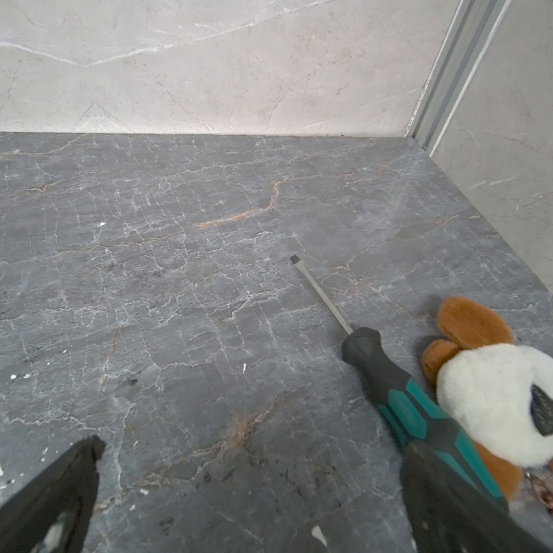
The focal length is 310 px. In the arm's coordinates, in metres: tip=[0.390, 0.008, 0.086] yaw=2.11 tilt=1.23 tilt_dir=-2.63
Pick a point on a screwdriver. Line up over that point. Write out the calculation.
Screwdriver: at (402, 404)
Going straight down, the gripper lands at: (249, 505)
Gap right in the picture: about 0.079 m
Gap up in the picture: about 0.040 m
Picture right, in the arm's axes = (cos(yaw), sin(yaw)) = (cos(2.11), sin(2.11)) = (-0.513, 0.858)
Picture up, in the arm's axes = (-sin(yaw), cos(yaw)) = (-0.858, -0.513)
Move = gap right * picture right + gap up * picture up = 0.079 * (-0.513, 0.858) + 0.040 * (-0.858, -0.513) = (-0.075, 0.047) m
Goal = tip + move = (0.390, 0.008) + (-0.075, 0.047) = (0.315, 0.055) m
Distance to move = sqrt((-0.075)^2 + 0.047^2) = 0.089 m
Lined up before the move (within 0.02 m)? 0.089 >= 0.02, so no
